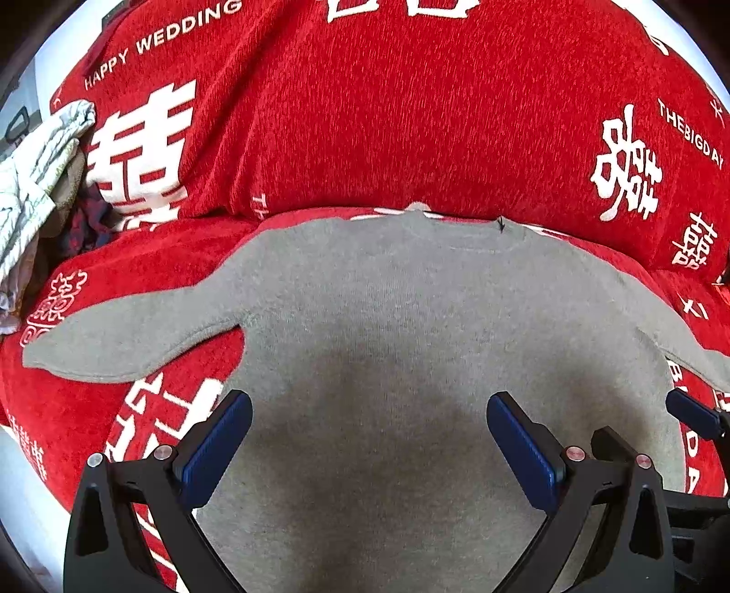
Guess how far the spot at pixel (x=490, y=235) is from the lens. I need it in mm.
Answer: 324 millimetres.
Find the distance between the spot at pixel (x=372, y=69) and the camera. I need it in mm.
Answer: 249 millimetres.
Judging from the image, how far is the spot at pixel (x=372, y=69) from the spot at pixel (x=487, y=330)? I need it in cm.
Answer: 32.7 centimetres.
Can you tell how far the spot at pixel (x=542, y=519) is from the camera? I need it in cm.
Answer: 11.4 centimetres.
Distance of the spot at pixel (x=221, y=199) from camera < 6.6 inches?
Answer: No.
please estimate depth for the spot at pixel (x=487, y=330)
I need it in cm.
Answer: 21.4 centimetres.
